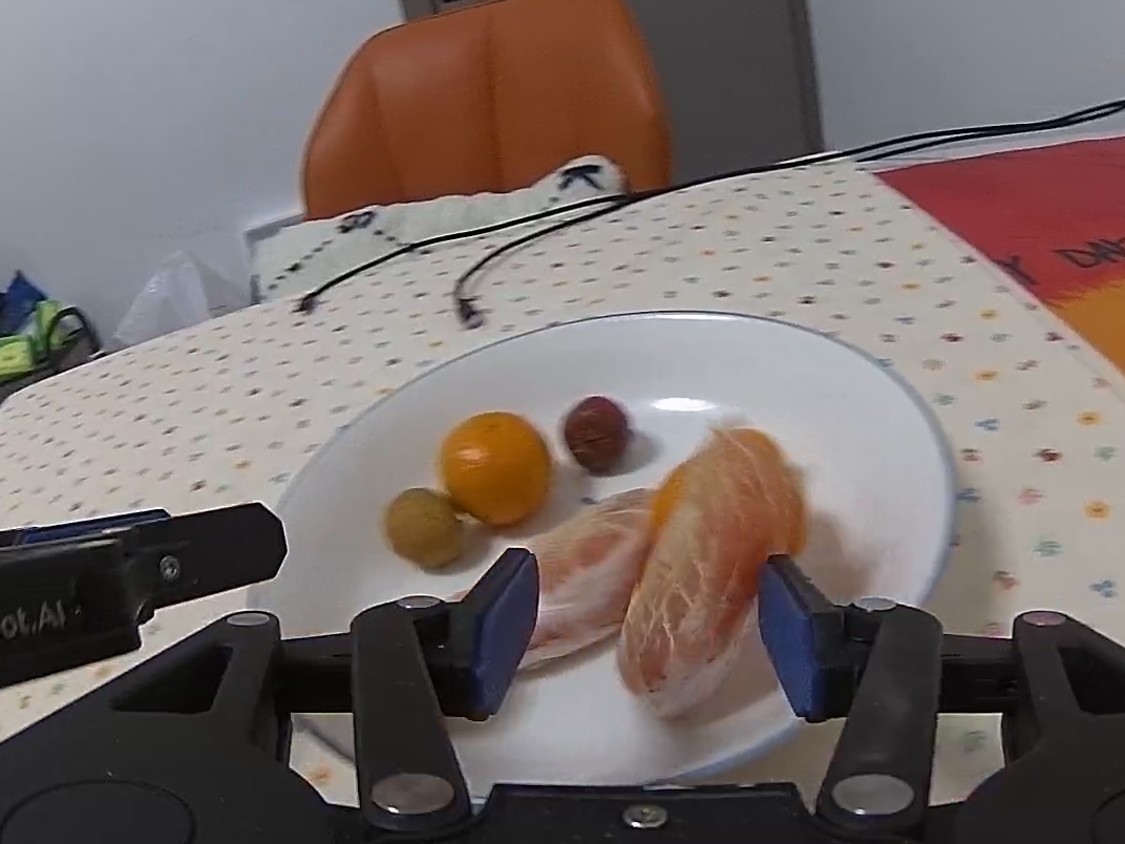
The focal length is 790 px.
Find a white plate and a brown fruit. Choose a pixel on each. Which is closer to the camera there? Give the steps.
White plate: at (870, 447), depth ≈ 23.4 cm
Brown fruit: at (596, 428), depth ≈ 27.2 cm
Comparison: 23.4 < 27.2
Answer: white plate
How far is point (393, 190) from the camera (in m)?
0.936
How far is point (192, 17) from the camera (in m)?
1.395
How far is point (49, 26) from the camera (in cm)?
128.8
